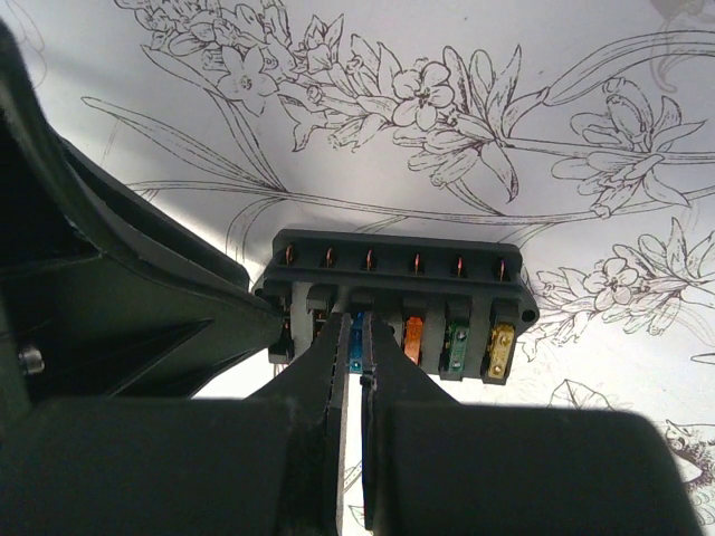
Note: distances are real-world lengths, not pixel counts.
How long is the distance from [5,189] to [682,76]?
17.8 centimetres

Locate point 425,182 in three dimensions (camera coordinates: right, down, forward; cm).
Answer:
(2.3, -3.2, 16.1)

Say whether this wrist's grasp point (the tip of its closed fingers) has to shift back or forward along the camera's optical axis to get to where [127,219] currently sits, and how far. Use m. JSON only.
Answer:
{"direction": "back", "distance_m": 0.026}

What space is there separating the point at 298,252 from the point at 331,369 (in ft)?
0.261

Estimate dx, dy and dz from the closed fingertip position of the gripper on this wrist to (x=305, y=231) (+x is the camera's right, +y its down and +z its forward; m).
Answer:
(-0.016, -0.033, 0.022)

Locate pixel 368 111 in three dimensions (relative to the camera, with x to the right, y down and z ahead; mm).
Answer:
(2, -56, 153)

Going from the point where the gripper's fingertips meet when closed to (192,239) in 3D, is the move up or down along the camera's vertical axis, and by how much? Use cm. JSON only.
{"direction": "up", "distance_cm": 2.8}

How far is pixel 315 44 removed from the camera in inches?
5.75

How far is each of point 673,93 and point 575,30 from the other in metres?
0.038

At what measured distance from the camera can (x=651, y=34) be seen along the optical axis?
0.134 metres

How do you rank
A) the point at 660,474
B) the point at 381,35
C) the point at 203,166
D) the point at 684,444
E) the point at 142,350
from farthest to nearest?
the point at 684,444, the point at 203,166, the point at 381,35, the point at 142,350, the point at 660,474

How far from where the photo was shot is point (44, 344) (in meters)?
0.086

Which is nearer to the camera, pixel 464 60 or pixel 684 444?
pixel 464 60

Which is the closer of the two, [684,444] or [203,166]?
[203,166]

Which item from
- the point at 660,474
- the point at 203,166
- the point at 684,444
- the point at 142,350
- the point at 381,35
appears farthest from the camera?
the point at 684,444

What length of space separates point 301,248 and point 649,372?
0.154 meters

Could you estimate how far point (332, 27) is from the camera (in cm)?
14.3

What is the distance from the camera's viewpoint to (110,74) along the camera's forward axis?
0.158m

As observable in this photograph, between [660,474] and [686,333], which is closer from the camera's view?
[660,474]

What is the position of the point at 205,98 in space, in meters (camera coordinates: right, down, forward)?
(-0.056, -0.062, 0.158)

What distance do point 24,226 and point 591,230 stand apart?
16.7 centimetres

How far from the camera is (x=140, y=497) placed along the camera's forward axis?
0.098ft

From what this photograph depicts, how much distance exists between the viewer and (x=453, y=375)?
0.505 feet

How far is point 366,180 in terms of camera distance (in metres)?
0.163

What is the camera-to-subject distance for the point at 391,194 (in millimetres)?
164

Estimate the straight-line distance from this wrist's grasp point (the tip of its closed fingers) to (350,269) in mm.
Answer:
21

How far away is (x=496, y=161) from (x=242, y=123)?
0.303 feet
